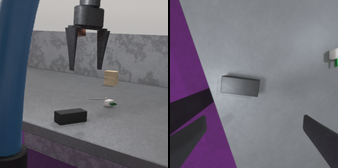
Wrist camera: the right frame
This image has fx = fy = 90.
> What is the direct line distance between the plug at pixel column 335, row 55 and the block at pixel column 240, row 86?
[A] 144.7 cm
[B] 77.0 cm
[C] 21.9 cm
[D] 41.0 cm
C
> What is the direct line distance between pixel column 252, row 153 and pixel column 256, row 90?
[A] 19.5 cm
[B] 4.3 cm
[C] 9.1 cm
A
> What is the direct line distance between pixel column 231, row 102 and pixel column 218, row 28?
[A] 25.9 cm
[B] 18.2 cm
B
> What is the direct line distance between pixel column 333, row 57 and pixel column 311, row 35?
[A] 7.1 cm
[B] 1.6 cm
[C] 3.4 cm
A
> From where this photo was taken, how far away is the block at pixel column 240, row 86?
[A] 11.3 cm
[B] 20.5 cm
B
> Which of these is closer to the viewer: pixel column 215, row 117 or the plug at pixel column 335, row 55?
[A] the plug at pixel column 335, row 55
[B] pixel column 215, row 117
A
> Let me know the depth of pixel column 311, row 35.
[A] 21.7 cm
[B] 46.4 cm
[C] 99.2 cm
A
